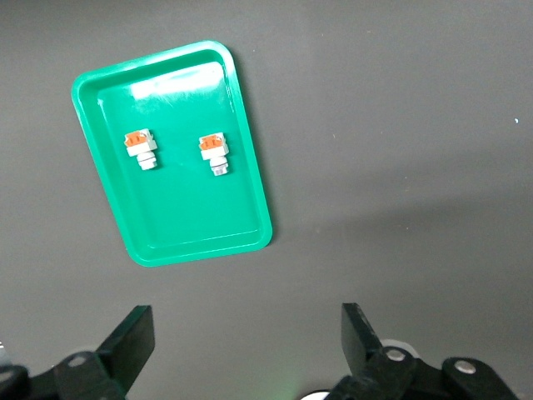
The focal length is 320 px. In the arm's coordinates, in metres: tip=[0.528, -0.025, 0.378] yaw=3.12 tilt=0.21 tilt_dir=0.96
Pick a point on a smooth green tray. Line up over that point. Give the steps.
Smooth green tray: at (178, 212)
Spot straight below the gripper: (290, 180)
Offset right in the picture ≈ -0.197 m
Offset up in the picture ≈ -0.058 m
Picture right, in the arm's axes = (cos(yaw), sin(yaw)) = (cos(3.12), sin(3.12)) = (-1.000, 0.022)
Picture up, in the arm's axes = (-sin(yaw), cos(yaw)) = (-0.022, -1.000)
Move = offset right × picture right + offset up × picture up = -0.197 × (-1.000, 0.022) + (-0.058) × (-0.022, -1.000) = (0.198, 0.054) m
Target = tip + move = (0.528, -0.025) + (0.198, 0.054) = (0.726, 0.029) m
Distance to move = √(0.198² + 0.054²) = 0.205 m
Lined up before moving (within 0.02 m)? 0.205 ≥ 0.02, so no
